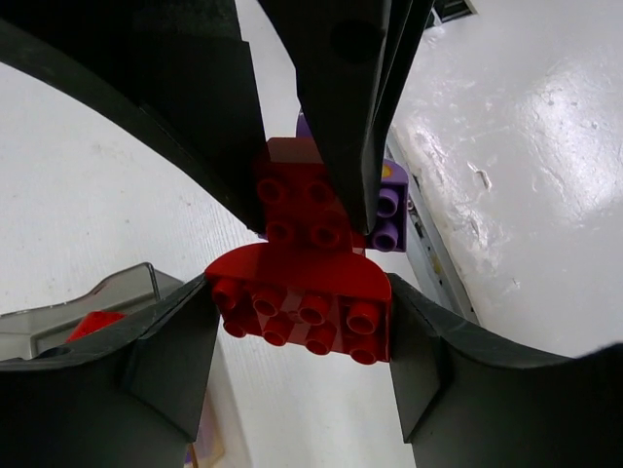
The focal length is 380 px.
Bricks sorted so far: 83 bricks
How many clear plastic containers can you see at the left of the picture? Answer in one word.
One
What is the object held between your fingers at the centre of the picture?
It is a red toy building brick with a curved edge and round studs.
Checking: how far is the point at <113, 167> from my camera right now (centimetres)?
~38 cm.
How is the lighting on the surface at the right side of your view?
The surface is brightly lit, with shiny reflections on it.
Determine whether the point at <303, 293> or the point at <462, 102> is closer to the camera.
The point at <303, 293>.
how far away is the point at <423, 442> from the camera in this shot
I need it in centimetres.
~9 cm.
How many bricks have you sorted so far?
83 bricks
